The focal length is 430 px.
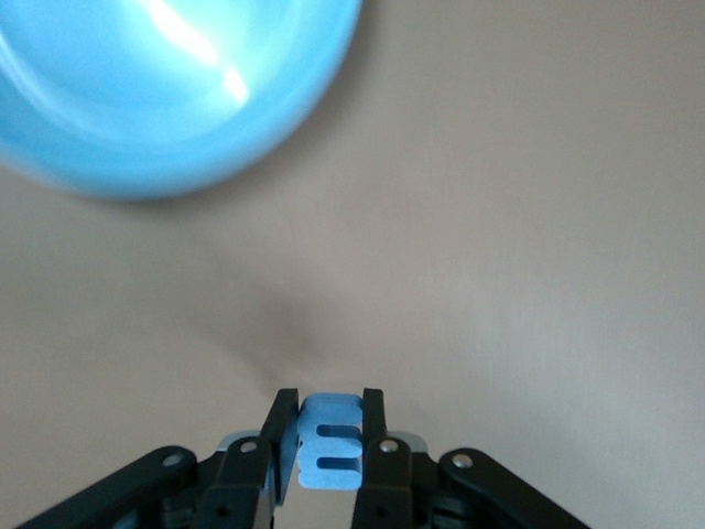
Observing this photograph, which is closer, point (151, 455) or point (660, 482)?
point (151, 455)

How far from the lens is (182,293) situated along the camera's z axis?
7.92 inches

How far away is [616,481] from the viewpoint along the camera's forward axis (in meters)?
0.220

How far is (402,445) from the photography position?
118 mm

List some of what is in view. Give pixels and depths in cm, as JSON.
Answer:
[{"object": "blue plate", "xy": [165, 88], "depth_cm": 18.6}, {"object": "blue letter", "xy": [331, 454], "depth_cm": 14.9}]

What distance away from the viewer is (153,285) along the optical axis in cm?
20.0

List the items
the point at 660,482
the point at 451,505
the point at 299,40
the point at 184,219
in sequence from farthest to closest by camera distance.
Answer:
the point at 660,482 > the point at 184,219 > the point at 299,40 > the point at 451,505

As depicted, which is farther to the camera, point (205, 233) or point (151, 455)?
point (205, 233)

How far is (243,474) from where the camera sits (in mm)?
101

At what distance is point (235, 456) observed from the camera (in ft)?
0.369

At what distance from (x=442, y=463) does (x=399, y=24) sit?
7.13 inches

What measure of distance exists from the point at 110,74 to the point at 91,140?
0.032 metres

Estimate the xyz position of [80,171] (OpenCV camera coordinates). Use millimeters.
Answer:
(-111, -39, 171)

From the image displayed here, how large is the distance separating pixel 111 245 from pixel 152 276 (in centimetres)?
2.3

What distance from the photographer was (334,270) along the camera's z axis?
0.665ft

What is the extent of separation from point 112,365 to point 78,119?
11.3 cm

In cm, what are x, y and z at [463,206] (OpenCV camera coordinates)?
(5.1, -3.0, 20.2)

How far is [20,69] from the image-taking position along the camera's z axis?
181 mm
